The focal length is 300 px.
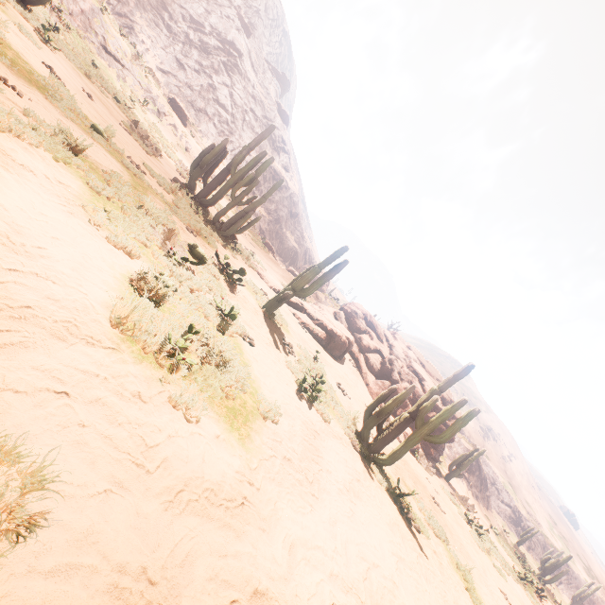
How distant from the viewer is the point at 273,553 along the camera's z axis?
9.33 ft

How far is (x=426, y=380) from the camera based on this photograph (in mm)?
20266

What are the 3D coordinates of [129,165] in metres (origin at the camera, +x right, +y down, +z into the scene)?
(-4.79, -3.79, 8.40)

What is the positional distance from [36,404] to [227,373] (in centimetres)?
246

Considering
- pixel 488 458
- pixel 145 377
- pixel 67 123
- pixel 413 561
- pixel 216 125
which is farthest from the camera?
pixel 488 458

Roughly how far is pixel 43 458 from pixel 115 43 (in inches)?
1116

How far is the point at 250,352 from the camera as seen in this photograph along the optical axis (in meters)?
6.45

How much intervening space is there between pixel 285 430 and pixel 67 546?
3.64 meters

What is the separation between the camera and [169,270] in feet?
18.5

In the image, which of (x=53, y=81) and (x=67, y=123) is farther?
(x=53, y=81)

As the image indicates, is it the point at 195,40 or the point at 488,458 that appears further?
the point at 488,458

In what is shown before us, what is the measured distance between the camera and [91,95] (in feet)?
35.8

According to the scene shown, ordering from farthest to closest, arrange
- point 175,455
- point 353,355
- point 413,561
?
point 353,355 > point 413,561 > point 175,455

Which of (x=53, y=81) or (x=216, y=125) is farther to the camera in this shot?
(x=216, y=125)

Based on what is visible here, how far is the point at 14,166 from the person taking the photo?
388 centimetres

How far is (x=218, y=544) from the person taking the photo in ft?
7.98

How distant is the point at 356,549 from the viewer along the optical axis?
4.22 m

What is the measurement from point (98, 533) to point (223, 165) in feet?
140

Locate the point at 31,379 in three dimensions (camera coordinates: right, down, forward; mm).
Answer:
(-1883, 536, 2104)

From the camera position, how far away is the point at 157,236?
238 inches

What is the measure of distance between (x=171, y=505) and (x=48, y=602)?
930 mm

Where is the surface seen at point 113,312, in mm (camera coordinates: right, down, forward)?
(-2128, 112, 3414)

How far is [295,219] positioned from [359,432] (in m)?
47.5
